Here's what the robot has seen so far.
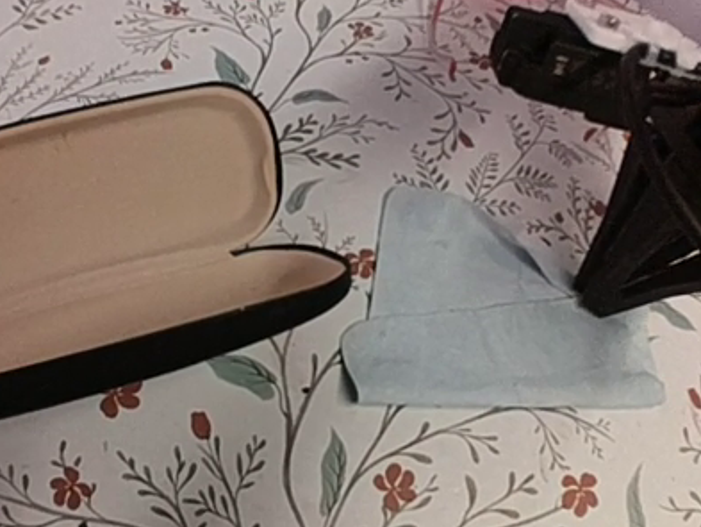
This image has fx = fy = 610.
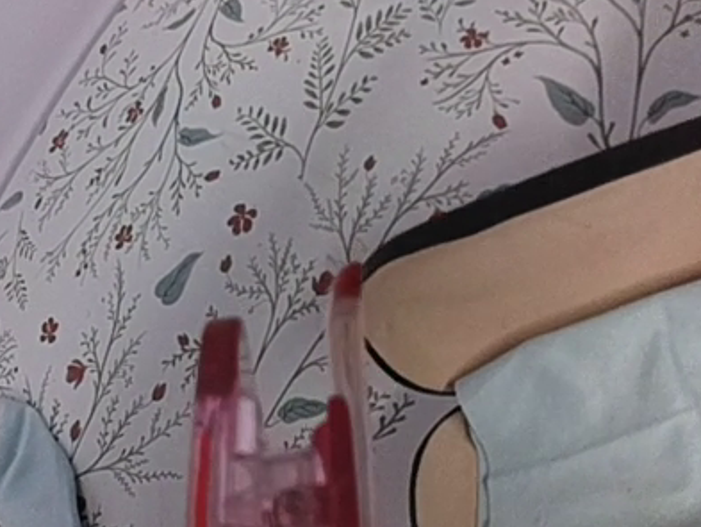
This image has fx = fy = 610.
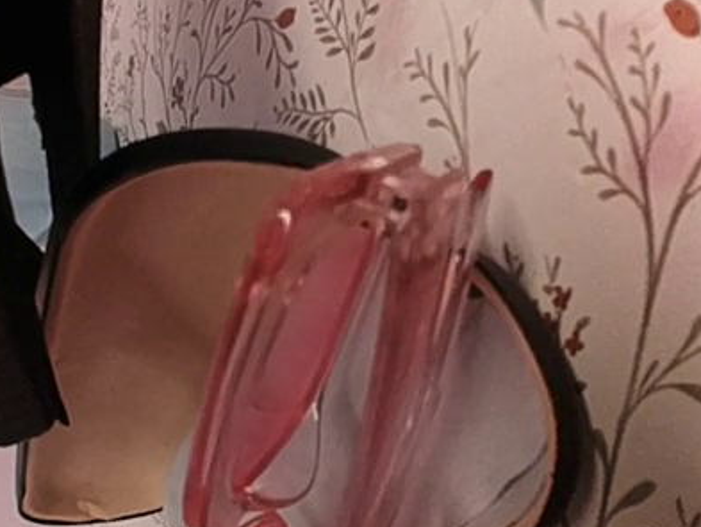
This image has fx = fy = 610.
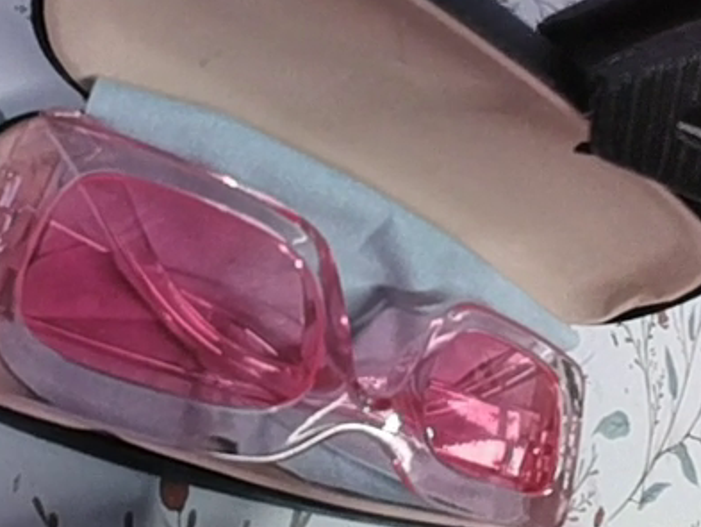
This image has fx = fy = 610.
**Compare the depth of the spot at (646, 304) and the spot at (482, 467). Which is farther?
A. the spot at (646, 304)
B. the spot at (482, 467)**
A

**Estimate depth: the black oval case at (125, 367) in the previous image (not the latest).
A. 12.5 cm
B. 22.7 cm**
A

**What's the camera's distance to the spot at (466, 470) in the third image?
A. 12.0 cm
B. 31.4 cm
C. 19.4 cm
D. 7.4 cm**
A

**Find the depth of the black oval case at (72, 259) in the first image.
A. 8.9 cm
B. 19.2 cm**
B

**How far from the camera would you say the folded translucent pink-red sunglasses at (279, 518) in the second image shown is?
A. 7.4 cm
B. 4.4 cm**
A

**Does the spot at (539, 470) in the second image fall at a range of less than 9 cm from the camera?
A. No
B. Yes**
A

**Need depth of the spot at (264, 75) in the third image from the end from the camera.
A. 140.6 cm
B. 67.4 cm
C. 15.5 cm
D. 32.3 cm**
D

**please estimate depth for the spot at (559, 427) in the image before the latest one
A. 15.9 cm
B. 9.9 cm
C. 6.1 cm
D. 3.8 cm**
B

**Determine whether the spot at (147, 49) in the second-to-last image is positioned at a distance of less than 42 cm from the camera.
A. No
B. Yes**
B

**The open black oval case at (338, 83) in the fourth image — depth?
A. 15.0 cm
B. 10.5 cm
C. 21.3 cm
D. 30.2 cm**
B

